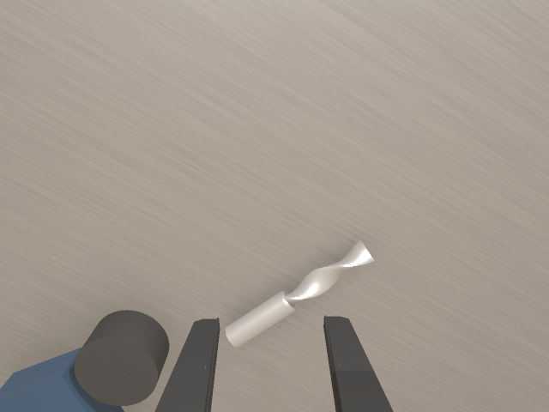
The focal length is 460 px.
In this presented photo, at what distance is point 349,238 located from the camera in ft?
0.76

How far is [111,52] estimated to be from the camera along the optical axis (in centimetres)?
20.4

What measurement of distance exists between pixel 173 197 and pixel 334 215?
3.13 inches

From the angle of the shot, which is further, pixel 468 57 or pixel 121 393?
pixel 121 393

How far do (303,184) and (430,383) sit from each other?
13.8 centimetres

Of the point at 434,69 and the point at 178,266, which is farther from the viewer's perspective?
the point at 178,266

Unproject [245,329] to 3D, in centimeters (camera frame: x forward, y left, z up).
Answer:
(23.7, 1.5, -6.3)

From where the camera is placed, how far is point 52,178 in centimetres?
22.5

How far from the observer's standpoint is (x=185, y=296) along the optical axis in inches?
9.64

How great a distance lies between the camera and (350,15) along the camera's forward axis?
0.20 metres

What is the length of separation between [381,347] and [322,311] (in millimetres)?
40

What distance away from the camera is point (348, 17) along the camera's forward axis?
7.77 inches

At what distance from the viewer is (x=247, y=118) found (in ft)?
0.70

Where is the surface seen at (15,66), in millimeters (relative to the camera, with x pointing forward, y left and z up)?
(207, 116, 63)

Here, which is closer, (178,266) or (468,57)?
(468,57)

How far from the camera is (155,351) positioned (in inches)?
9.23

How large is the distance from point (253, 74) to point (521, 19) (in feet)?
0.38
